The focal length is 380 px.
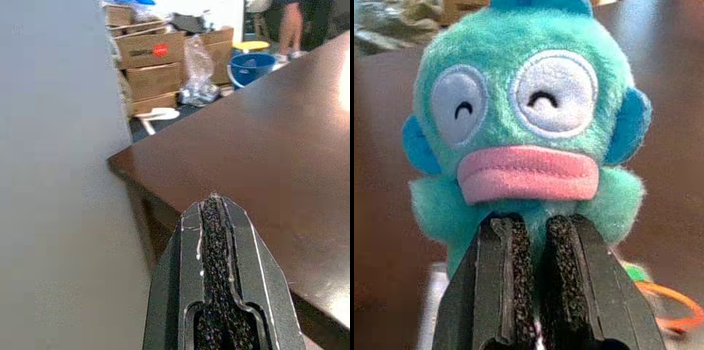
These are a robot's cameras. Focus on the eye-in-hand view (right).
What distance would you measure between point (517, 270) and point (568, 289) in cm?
1.0

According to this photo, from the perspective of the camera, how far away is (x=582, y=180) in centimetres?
10.0

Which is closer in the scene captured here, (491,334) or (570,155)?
(491,334)

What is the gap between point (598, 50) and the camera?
0.105 m

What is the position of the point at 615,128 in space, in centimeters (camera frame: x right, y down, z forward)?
(2.4, -1.3, 10.9)

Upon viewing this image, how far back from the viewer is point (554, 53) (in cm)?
9.9

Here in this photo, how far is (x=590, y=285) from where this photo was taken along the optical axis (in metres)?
0.074

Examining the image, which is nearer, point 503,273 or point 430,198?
point 503,273

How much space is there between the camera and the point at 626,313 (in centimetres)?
7.0

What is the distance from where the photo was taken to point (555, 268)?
80 millimetres

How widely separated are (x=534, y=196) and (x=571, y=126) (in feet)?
0.069

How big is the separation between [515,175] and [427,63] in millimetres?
43

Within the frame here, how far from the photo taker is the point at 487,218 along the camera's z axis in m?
0.094

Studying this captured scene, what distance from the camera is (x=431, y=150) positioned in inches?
4.59

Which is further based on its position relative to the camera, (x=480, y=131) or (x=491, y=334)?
(x=480, y=131)

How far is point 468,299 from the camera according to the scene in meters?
0.069

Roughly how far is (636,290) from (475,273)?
0.103 feet

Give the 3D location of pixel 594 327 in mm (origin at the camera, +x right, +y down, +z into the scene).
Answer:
(11, 26, 67)

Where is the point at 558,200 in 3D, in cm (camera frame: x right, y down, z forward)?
(0.7, 0.7, 10.0)
